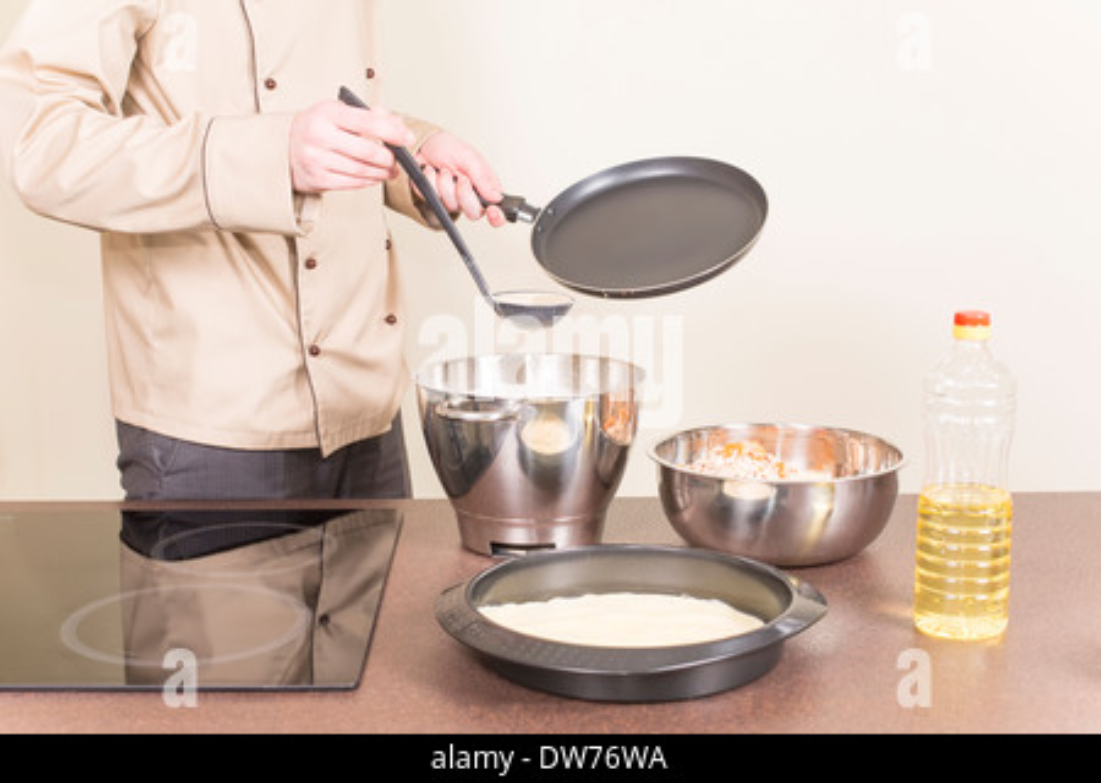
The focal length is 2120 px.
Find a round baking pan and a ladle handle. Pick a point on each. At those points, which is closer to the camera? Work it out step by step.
Round baking pan: at (632, 664), depth ≈ 157.9 cm
Ladle handle: at (431, 199), depth ≈ 200.6 cm
Depths: 157.9 < 200.6
Answer: round baking pan
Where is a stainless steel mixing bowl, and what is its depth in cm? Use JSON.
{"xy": [781, 502], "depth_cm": 183.7}
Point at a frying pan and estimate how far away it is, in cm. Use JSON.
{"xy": [647, 226], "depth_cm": 208.1}
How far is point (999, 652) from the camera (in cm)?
169.4
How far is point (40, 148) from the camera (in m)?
2.093
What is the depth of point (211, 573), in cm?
186.9
